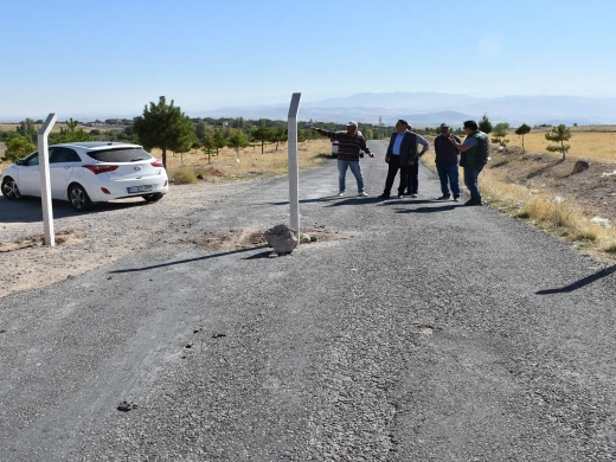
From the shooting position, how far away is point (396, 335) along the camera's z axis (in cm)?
485

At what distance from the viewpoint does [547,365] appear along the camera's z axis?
13.8 feet

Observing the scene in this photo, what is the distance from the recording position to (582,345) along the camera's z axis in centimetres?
456

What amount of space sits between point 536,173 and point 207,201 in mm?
21275

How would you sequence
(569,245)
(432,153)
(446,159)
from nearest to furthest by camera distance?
(569,245), (446,159), (432,153)

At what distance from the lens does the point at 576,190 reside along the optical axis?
2291 centimetres

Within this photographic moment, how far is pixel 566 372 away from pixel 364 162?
27890 millimetres

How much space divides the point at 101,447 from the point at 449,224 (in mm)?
7684

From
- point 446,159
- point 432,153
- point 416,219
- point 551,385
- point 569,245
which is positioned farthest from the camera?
point 432,153

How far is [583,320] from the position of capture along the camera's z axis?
514 cm

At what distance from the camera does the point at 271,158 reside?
4512 centimetres

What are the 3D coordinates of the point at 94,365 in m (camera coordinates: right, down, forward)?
(-1.49, 0.94, 4.40)

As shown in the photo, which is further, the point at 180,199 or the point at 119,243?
the point at 180,199

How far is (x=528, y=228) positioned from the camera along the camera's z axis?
9.99 meters

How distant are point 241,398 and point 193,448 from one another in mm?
592

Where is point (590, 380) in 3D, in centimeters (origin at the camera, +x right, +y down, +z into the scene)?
(183, 97, 394)

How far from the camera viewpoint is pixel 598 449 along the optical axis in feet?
10.2

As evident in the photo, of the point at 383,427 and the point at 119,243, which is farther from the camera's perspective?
the point at 119,243

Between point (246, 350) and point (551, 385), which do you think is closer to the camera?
point (551, 385)

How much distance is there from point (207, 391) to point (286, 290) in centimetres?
239

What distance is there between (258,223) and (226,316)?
16.9ft

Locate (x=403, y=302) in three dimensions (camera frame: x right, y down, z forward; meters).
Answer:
(0.89, 0.67, 5.74)

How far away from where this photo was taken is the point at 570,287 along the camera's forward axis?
6.22 metres
